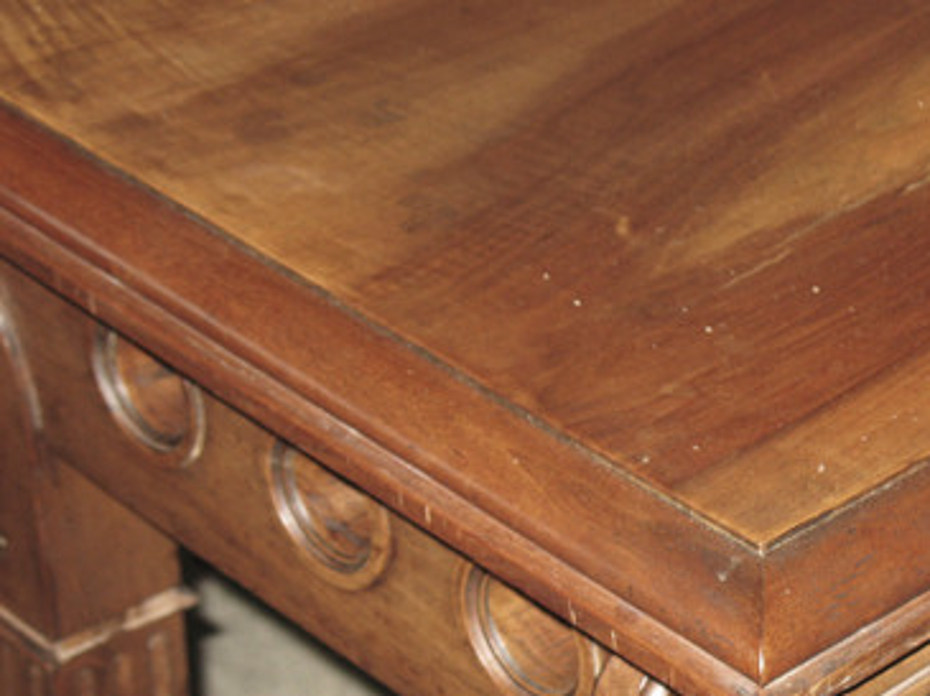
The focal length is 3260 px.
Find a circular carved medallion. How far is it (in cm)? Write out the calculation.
Pixel: (329, 521)
Edges: (271, 452), (378, 577)
Size in the image = √((378 − 271)² + (577 − 452)²) = 165 px
True size ≈ 6.3 cm
Distance = focal length × true size / size in the image = 3260 × 6.3 / 165 = 124.5 cm
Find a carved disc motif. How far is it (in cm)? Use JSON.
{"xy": [528, 651], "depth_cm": 118.4}
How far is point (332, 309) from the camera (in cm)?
114.1
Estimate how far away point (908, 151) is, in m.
1.245
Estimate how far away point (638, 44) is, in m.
1.314
